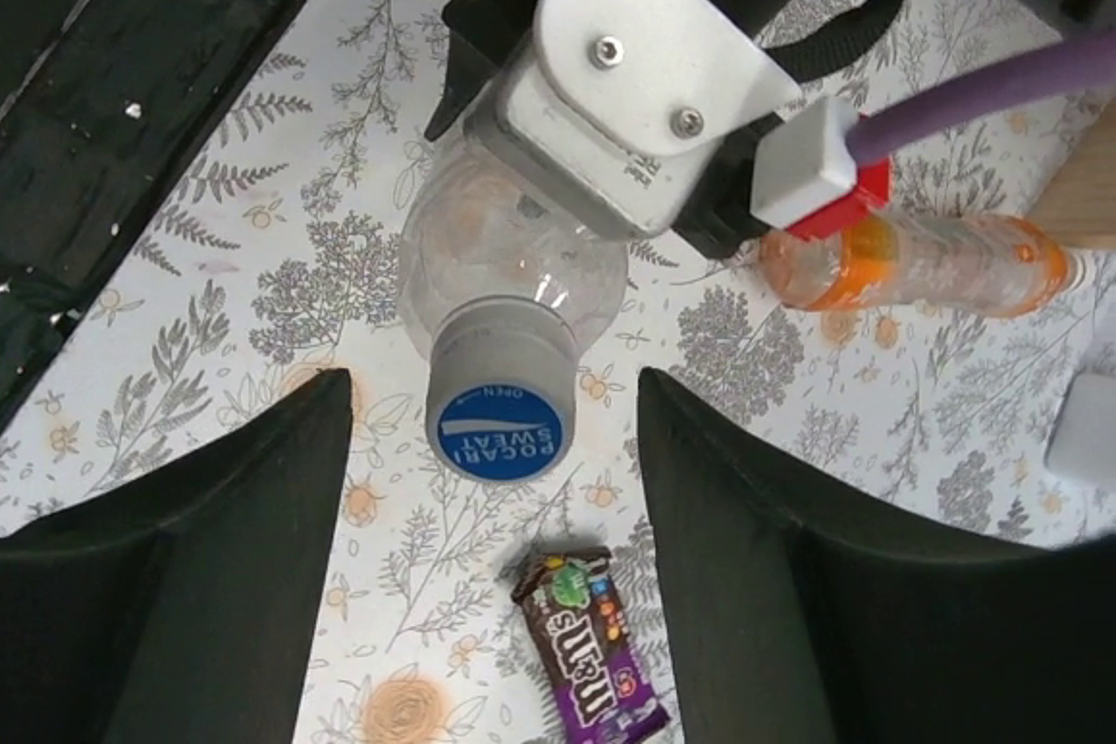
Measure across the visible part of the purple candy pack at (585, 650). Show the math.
Physical span ~ 4.9 cm
Opposite edges: (543, 666), (627, 636)
Span in pixels = sqrt((627 - 543)**2 + (666 - 636)**2) = 89 px
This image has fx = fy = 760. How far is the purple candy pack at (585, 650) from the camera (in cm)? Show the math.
Distance from the camera = focal length * physical span / span in pixels = 760 * 4.9 / 89 = 41.8 cm
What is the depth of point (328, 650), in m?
0.373
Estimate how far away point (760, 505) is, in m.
0.082
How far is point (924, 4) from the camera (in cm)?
46.0
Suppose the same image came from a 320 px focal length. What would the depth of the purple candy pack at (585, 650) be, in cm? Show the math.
Distance from the camera = focal length * physical span / span in pixels = 320 * 4.9 / 89 = 17.6 cm
